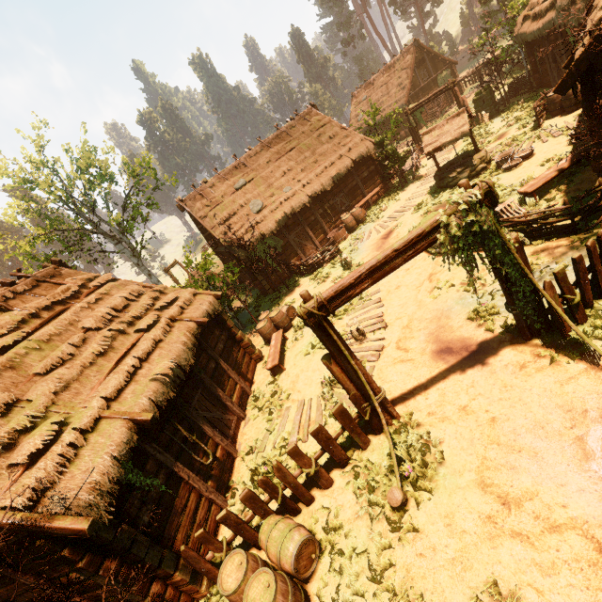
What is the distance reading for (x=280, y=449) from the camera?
8281mm

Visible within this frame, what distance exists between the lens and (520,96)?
20969 millimetres

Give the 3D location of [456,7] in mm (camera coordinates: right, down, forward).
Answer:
(39791, -74894, 76938)

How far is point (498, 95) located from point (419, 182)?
1406 cm

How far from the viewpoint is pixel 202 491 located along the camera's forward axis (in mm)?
7488

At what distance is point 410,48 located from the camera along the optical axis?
1307 inches

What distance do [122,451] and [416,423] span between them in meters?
6.09

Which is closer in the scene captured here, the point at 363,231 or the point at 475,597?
the point at 475,597

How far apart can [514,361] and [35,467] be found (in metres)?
9.33

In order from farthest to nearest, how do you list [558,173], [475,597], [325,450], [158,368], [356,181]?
[356,181] > [558,173] > [158,368] > [325,450] > [475,597]

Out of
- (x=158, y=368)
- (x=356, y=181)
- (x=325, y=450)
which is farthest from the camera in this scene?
(x=356, y=181)

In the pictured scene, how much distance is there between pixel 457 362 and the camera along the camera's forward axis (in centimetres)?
716

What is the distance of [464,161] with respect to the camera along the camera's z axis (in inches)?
612

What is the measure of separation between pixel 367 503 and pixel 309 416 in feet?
10.2

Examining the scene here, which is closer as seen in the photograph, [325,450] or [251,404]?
[325,450]

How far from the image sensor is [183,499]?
7.05m

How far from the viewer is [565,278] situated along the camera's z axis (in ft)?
18.6

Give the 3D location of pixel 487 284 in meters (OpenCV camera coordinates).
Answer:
(5.25, -0.46, 8.46)

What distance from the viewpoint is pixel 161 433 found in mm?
7434

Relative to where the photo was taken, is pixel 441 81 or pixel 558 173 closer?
pixel 558 173

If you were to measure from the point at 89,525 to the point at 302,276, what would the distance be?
14.9 metres

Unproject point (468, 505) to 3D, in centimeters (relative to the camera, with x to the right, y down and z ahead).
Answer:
(272, 332, 488)

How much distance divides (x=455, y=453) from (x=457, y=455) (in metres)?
0.05
